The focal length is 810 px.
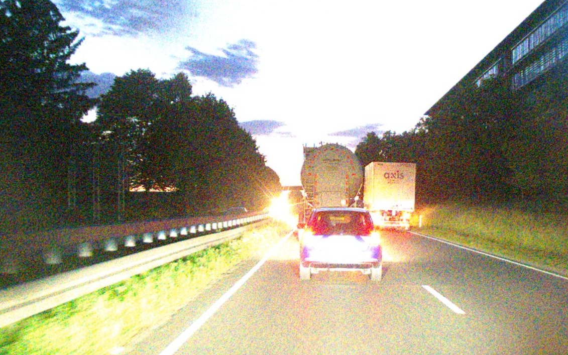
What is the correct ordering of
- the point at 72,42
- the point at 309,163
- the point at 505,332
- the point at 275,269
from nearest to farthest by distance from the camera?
the point at 505,332 → the point at 275,269 → the point at 309,163 → the point at 72,42

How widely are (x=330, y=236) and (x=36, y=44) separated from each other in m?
57.7

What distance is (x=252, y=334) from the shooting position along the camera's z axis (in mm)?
9435

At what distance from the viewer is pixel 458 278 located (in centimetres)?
1715

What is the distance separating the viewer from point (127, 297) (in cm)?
1050

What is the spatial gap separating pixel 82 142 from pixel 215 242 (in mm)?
52606

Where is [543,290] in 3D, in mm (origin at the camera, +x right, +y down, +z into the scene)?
(4820, 1998, 14734)

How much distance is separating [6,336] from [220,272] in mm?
9998

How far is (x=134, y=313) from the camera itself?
31.9 ft

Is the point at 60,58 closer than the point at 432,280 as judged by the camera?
No

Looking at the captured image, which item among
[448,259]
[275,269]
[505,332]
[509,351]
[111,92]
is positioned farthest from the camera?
[111,92]

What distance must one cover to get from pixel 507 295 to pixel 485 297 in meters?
0.58

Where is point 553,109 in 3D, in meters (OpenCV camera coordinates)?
(18.06, -4.38, 53.46)

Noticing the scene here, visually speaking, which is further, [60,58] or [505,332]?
[60,58]

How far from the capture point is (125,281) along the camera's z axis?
11678mm

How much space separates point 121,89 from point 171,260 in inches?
2480

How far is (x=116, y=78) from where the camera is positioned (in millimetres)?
77771

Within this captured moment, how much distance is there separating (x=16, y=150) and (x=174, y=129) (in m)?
23.5

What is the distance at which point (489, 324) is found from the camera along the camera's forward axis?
10.3 metres

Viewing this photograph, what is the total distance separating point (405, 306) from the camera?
40.1 ft

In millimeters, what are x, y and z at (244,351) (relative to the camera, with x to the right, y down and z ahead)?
(-405, 1706, 8333)

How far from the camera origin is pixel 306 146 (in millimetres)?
31415

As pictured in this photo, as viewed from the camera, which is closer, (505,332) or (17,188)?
(505,332)
